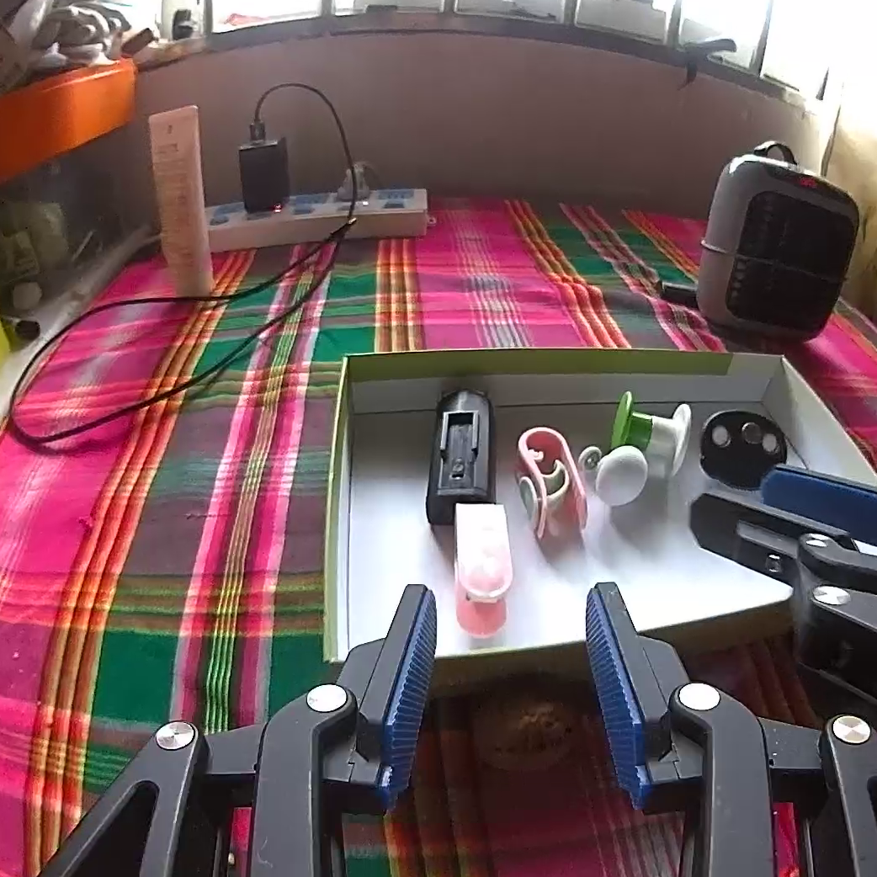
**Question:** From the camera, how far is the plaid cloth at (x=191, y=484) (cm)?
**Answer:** about 20.5 cm

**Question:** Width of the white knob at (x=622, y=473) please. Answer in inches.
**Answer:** about 1.0 in

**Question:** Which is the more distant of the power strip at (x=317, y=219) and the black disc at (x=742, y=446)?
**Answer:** the power strip

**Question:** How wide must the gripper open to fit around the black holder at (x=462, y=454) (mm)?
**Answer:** about 23 mm

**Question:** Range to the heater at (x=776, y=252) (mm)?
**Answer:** about 304 mm

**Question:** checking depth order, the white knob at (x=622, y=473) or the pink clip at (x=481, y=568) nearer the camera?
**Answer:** the pink clip

